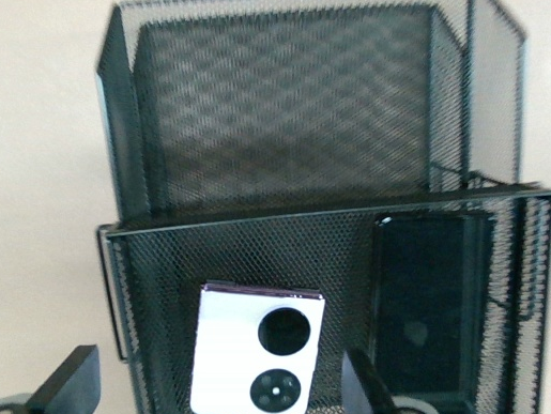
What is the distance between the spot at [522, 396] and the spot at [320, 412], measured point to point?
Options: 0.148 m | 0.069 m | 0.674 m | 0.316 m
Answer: 0.148 m
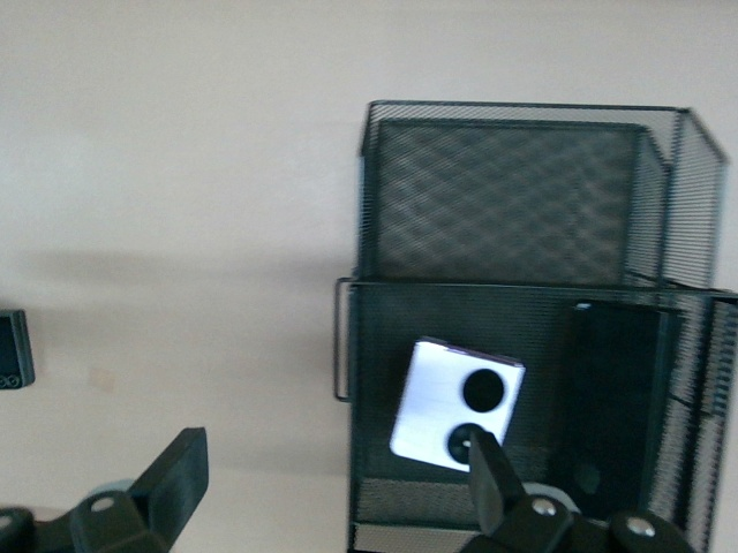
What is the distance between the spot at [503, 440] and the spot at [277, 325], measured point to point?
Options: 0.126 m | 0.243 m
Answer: 0.243 m
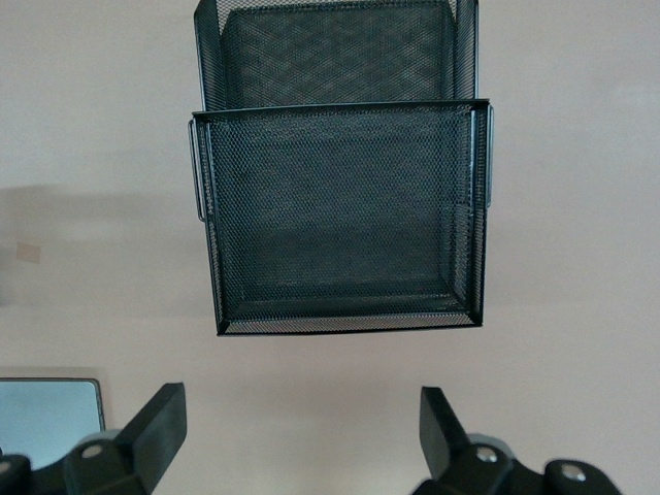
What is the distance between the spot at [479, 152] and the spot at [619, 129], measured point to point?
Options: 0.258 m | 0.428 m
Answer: 0.258 m
